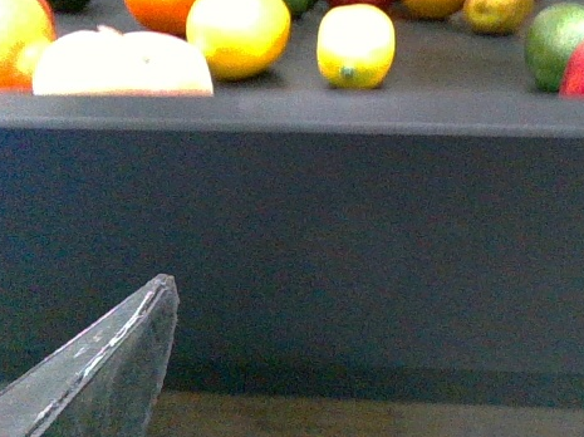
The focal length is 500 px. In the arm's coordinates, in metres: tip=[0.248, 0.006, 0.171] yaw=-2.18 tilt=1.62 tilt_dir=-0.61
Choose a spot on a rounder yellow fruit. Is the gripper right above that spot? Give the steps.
Rounder yellow fruit: pixel (236, 29)
Going straight down, the gripper lands at: (386, 300)
Offset right in the picture ≈ -0.088 m
Offset up in the picture ≈ 0.289 m
Picture right, in the arm's axes = (cos(yaw), sin(yaw)) = (cos(-2.18), sin(-2.18)) = (-0.572, -0.820)
Picture up, in the arm's axes = (-sin(yaw), cos(yaw)) = (0.820, -0.572)
Move = offset right · picture right + offset up · picture up = -0.088 · (-0.572, -0.820) + 0.289 · (0.820, -0.572) = (0.287, -0.093) m
New position = tip + move = (0.248, 0.006) + (0.287, -0.093) = (0.535, -0.087) m
Length of the move = √(0.287² + (-0.093)²) = 0.302 m
Lined up (within 0.02 m)? 0.302 ≥ 0.02, so no
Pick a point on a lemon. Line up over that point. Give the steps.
Lemon: pixel (356, 45)
Going straight down, the gripper lands at: (386, 300)
Offset right in the picture ≈ -0.003 m
Offset up in the picture ≈ 0.275 m
Picture right, in the arm's axes = (cos(yaw), sin(yaw)) = (cos(-2.18), sin(-2.18)) = (-0.572, -0.820)
Picture up, in the arm's axes = (-sin(yaw), cos(yaw)) = (0.820, -0.572)
Move = offset right · picture right + offset up · picture up = -0.003 · (-0.572, -0.820) + 0.275 · (0.820, -0.572) = (0.227, -0.155) m
New position = tip + move = (0.248, 0.006) + (0.227, -0.155) = (0.475, -0.149) m
Length of the move = √(0.227² + (-0.155)²) = 0.275 m
Lined up before moving (within 0.02 m)? 0.275 ≥ 0.02, so no
